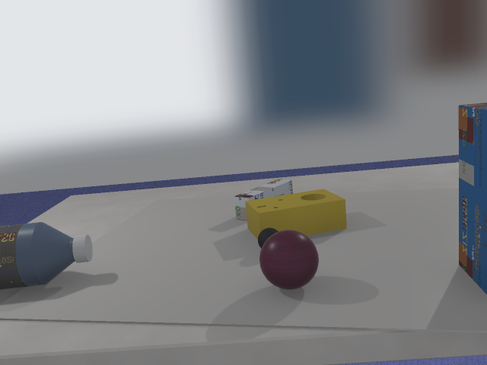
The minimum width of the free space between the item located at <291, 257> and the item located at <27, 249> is 19.5 cm.
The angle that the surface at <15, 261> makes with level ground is 81 degrees.
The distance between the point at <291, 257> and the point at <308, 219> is 17.8 cm.
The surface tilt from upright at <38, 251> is 19 degrees.
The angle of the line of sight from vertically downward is 78 degrees.
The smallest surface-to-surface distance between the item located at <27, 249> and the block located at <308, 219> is 19.8 cm.
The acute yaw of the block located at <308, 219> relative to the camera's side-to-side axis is 14 degrees.
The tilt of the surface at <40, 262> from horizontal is 89 degrees.
